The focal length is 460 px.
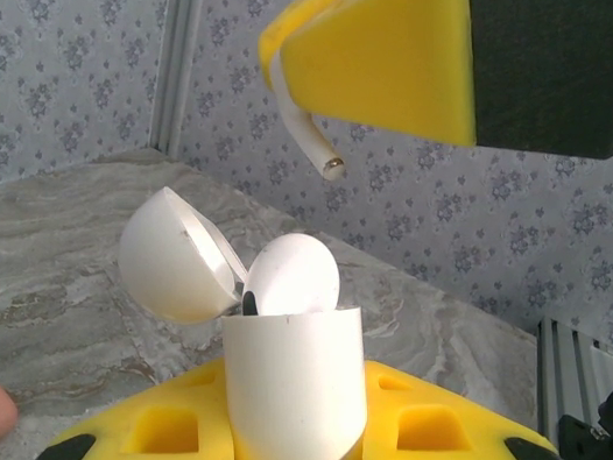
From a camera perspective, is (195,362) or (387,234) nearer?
(195,362)

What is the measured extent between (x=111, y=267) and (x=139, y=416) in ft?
1.59

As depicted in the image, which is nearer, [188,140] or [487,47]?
[487,47]

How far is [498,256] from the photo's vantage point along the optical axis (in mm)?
716

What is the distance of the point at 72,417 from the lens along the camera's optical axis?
347mm

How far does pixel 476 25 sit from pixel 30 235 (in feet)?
1.85

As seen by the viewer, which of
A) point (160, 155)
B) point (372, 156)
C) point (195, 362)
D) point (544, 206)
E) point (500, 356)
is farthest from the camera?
point (160, 155)

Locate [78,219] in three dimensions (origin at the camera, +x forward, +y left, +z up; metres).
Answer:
(0.569, 0.292, 0.013)

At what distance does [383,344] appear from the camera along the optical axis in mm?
544

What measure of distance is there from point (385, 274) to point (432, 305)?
8.1 centimetres

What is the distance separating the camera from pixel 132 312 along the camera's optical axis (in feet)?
1.51

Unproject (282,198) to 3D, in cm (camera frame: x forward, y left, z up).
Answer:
(84.5, 4.5, 5.9)

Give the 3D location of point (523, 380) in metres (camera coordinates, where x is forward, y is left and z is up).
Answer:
(0.562, -0.260, -0.180)

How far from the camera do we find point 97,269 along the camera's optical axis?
19.68 inches

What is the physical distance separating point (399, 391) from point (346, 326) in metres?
0.02

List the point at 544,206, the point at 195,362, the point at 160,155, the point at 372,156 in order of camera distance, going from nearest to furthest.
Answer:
the point at 195,362 → the point at 544,206 → the point at 372,156 → the point at 160,155

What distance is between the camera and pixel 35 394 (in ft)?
1.16

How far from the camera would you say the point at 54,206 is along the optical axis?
1.898 ft

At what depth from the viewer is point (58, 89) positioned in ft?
2.08

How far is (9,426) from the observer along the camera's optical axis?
31.7cm

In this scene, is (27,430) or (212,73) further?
(212,73)

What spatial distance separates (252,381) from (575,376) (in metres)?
0.65

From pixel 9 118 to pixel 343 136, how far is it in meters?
0.49
